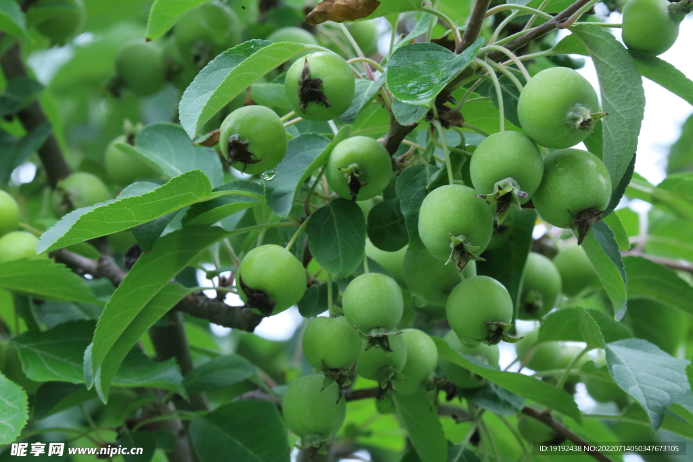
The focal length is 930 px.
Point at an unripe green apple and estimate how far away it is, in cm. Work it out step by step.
Position in the image: (78, 193)
Opposite edges: (53, 201), (105, 184)
Size in the image = √((105 - 53)² + (201 - 184)²) = 55 px
Actual size ≈ 2.7 cm
Distance from the camera = focal length · actual size / size in the image = 930 · 2.7 / 55 = 45.7 cm
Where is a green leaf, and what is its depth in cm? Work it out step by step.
Position in the image: (70, 352)
Opposite edges: (11, 343), (181, 379)
Size in the image = √((181 - 11)² + (379 - 343)²) = 174 px
Actual size ≈ 6.7 cm
Distance from the camera = focal length · actual size / size in the image = 930 · 6.7 / 174 = 35.8 cm
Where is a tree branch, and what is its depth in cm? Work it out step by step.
Position in the image: (185, 305)
Opposite edges: (52, 253), (256, 325)
Size in the image = √((256 - 52)² + (325 - 253)²) = 216 px
Actual size ≈ 8.5 cm
Distance from the camera = focal length · actual size / size in the image = 930 · 8.5 / 216 = 36.6 cm
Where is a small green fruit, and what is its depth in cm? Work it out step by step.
Position in the image: (270, 279)
Opposite edges: (269, 315), (271, 243)
Size in the image = √((271 - 269)² + (315 - 243)²) = 72 px
Actual size ≈ 2.3 cm
Distance from the camera = focal length · actual size / size in the image = 930 · 2.3 / 72 = 29.7 cm
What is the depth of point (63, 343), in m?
0.36
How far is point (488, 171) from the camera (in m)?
0.27
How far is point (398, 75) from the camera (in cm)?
27.7
